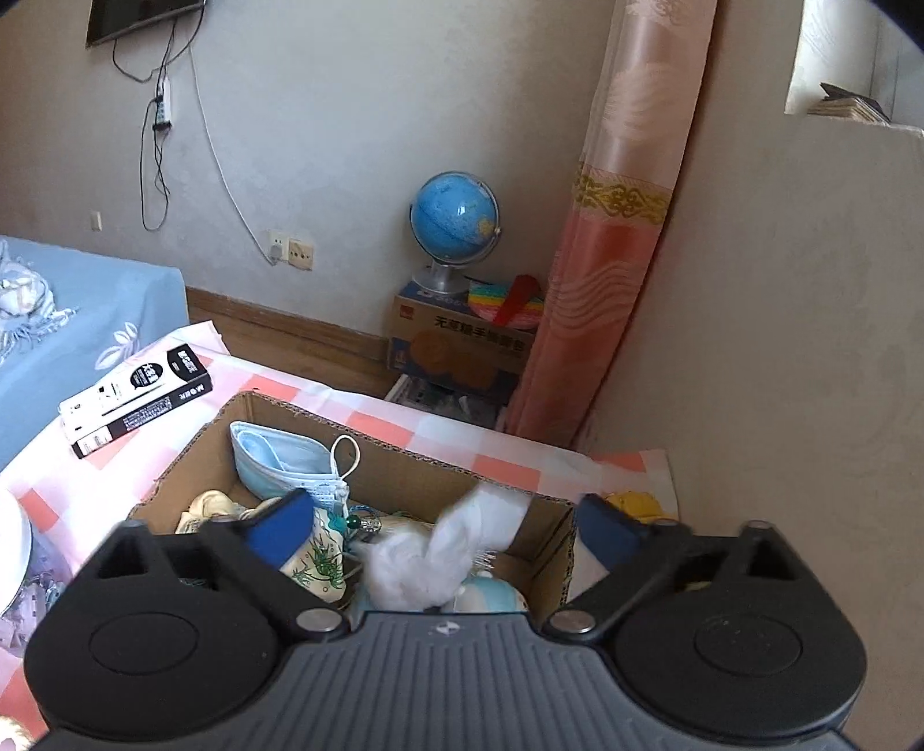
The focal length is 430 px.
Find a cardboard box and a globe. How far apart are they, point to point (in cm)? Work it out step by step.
Cardboard box: pixel (130, 397), depth ≈ 30.9 cm
Globe: pixel (454, 212), depth ≈ 85.7 cm
Difference in the image plane ≈ 49.0 cm
Depth difference = 85.7 - 30.9 = 54.8 cm
Total distance = √(difference in the image plane² + depth difference²) = √(49.0² + 54.8²) = 73.5 cm
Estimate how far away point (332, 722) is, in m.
0.037
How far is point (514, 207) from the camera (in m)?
1.005
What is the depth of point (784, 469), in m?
0.211
